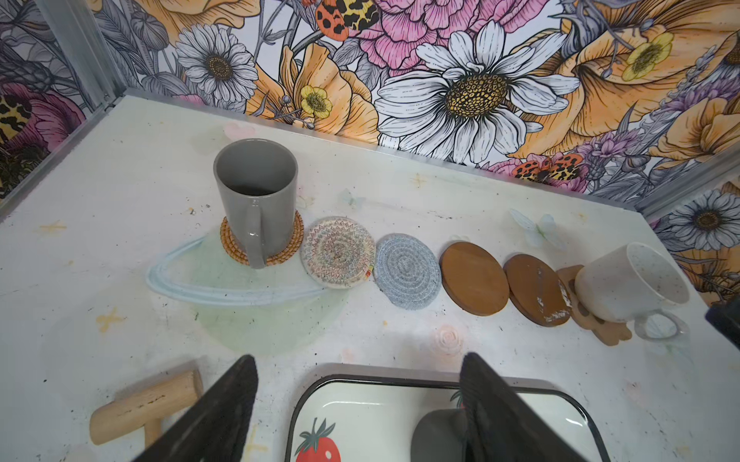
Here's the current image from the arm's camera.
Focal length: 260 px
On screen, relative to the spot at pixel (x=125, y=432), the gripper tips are higher.
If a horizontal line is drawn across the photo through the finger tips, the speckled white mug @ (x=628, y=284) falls above it.
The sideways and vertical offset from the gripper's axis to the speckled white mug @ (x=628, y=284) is 367 mm to the right and 140 mm down.
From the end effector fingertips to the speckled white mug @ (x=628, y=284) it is 448 mm.
